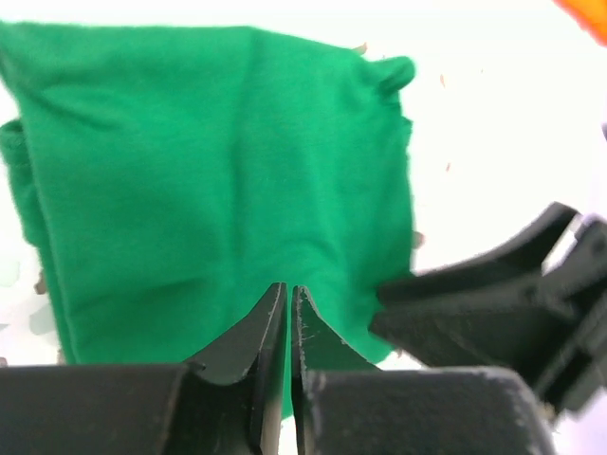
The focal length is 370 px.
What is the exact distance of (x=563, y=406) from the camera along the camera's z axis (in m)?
0.17

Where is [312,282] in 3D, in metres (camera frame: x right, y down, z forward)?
(0.002, 0.031, 0.225)

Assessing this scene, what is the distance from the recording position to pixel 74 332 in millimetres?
151

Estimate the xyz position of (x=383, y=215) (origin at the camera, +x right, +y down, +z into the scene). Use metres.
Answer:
(0.050, -0.010, 0.252)

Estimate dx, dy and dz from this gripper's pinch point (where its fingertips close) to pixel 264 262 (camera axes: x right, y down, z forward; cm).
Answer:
(-1.7, -0.7, 5.5)

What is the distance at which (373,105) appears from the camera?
238mm

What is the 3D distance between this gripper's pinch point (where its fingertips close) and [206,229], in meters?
0.06

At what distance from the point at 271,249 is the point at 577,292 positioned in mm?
146

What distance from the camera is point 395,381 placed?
3.3 centimetres

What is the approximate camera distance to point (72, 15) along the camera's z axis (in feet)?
0.46

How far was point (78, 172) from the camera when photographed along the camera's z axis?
0.14m

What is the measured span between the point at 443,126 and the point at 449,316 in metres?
0.18

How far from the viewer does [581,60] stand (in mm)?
464

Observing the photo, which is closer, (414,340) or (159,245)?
(159,245)

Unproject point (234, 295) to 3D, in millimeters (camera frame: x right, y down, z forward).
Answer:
(-40, 34, 195)

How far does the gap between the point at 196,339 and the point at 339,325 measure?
0.10 metres

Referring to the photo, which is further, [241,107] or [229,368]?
[241,107]

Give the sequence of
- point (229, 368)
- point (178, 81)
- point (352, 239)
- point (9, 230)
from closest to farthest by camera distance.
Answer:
point (229, 368)
point (9, 230)
point (178, 81)
point (352, 239)

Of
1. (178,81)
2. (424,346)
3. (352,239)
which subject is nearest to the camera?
(178,81)

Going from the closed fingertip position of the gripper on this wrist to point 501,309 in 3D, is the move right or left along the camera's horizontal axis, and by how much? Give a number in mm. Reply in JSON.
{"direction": "right", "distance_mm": 100}

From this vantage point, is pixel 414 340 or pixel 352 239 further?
pixel 352 239

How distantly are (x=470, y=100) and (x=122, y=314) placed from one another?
0.31m

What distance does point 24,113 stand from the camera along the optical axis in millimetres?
132

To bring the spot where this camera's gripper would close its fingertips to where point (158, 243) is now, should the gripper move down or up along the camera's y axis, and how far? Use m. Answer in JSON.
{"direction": "up", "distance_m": 0.019}

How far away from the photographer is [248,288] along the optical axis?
0.20m

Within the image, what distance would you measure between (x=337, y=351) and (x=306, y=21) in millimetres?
188

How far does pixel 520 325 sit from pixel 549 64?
36.8 cm
